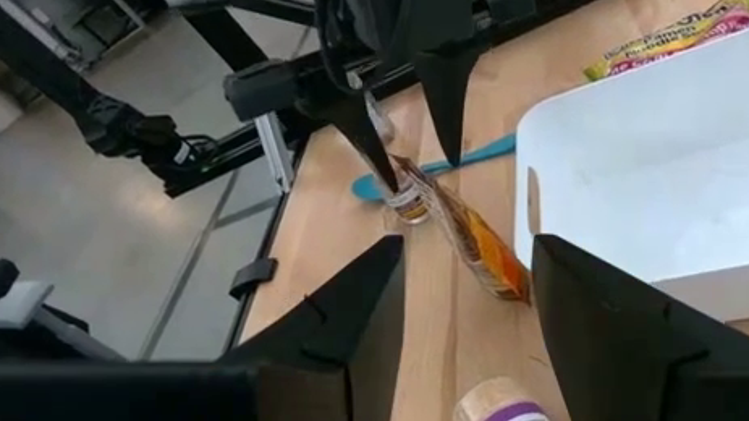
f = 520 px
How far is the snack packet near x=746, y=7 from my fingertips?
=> 384 millimeters
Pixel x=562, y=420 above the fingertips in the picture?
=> no
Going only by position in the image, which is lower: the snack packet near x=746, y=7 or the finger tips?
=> the finger tips
